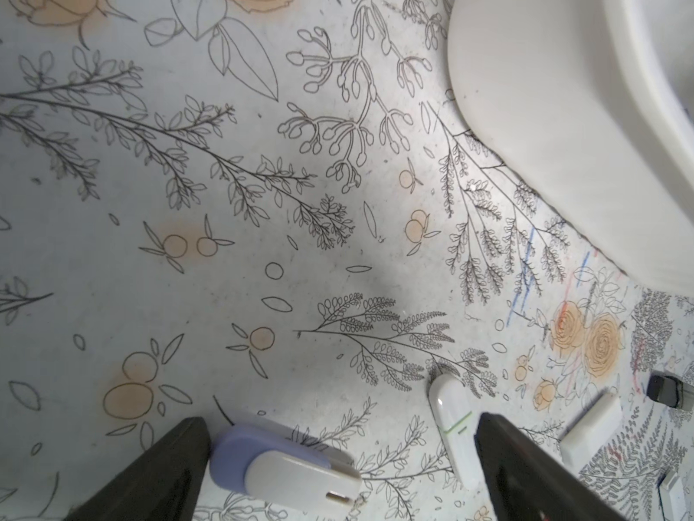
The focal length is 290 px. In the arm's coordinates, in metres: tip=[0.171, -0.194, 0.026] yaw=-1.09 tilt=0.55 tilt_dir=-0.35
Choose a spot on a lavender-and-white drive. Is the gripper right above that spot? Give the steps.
Lavender-and-white drive: pixel (276, 468)
Where the gripper would land: (316, 397)
Error right in the picture ≈ -0.016 m
Error up in the picture ≈ -0.019 m
Picture right, in the arm's axes = (cos(yaw), sin(yaw)) = (cos(-1.09), sin(-1.09)) = (0.462, -0.887)
Picture up, in the arm's axes = (-sin(yaw), cos(yaw)) = (0.887, 0.462)
Move = error right × picture right + error up × picture up = -0.016 × (0.462, -0.887) + (-0.019) × (0.887, 0.462) = (-0.024, 0.005) m
Target = tip + move = (0.171, -0.194) + (-0.024, 0.005) = (0.147, -0.189) m
Length of the move = √((-0.024)² + 0.005²) = 0.025 m
Lined up (within 0.02 m)? 0.025 ≥ 0.02, so no
